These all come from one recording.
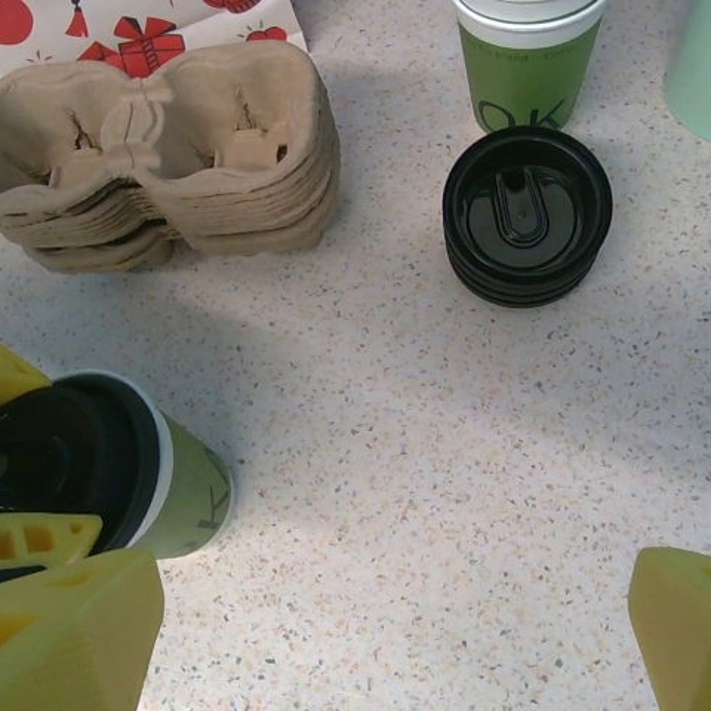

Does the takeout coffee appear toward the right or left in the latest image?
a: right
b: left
b

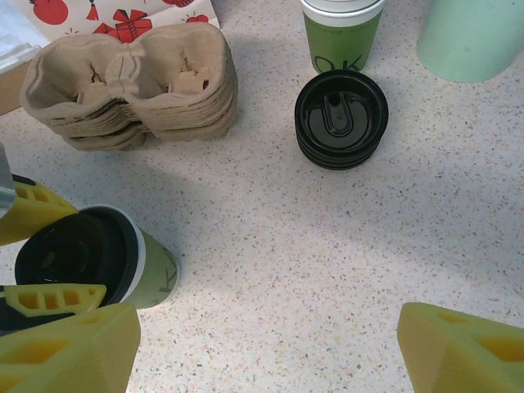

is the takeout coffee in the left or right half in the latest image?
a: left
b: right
a

